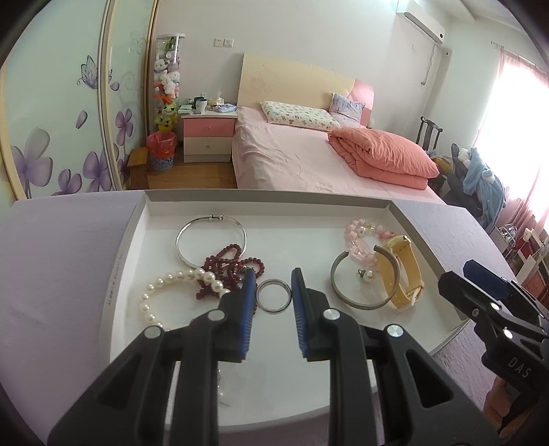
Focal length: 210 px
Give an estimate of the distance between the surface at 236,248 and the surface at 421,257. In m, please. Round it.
Around 0.23 m.

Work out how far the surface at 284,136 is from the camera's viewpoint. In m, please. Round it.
It's 1.38 m away.

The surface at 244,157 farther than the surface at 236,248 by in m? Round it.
My estimate is 1.04 m.

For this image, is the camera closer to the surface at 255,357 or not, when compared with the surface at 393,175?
Yes.

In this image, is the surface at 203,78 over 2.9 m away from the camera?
No.

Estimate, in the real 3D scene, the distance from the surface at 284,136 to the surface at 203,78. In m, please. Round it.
My estimate is 1.04 m.

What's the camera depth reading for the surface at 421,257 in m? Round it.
0.22 m or so.

